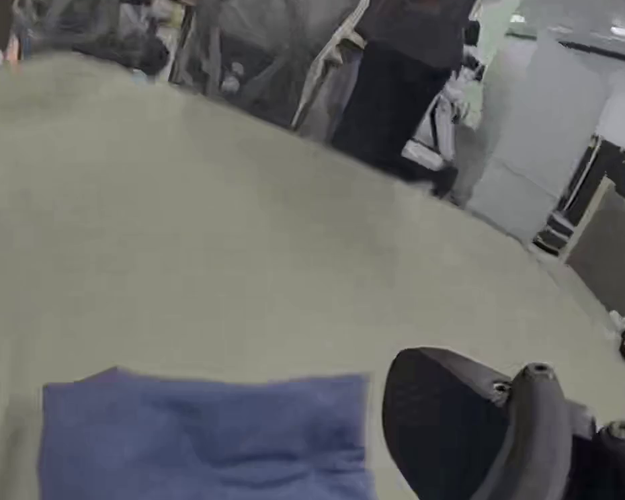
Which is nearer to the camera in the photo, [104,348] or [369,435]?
[104,348]

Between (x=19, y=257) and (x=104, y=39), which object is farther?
(x=104, y=39)

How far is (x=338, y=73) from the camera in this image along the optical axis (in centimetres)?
112.4

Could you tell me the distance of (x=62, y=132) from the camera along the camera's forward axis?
0.457m

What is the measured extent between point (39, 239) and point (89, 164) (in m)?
0.183

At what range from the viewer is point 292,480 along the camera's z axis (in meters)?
0.204

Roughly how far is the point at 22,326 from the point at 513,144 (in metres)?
3.728

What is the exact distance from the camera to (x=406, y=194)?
1058 millimetres

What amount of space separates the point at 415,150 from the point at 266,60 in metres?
2.336

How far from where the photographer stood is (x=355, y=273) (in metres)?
0.545

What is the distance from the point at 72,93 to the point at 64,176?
34.3 centimetres

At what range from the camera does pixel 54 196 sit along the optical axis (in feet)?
1.138

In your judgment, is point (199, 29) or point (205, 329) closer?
point (205, 329)

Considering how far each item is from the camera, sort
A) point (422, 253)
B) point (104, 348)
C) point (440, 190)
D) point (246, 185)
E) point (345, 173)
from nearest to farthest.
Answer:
point (104, 348), point (246, 185), point (422, 253), point (345, 173), point (440, 190)

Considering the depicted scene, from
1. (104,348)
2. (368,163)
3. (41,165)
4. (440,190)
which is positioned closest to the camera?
(104,348)

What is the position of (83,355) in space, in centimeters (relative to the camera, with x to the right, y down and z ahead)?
(-15.6, 8.4, 23.8)

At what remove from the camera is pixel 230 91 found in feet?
3.542

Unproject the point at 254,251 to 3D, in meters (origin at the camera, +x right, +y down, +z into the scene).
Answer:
(-0.070, 0.002, 0.465)

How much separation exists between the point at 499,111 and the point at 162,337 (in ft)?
12.657

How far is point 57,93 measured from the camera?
559 millimetres

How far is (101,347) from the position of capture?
0.826 feet

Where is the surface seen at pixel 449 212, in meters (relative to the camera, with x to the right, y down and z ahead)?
(0.418, -0.096, 1.135)

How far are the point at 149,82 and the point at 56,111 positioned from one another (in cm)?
42.7
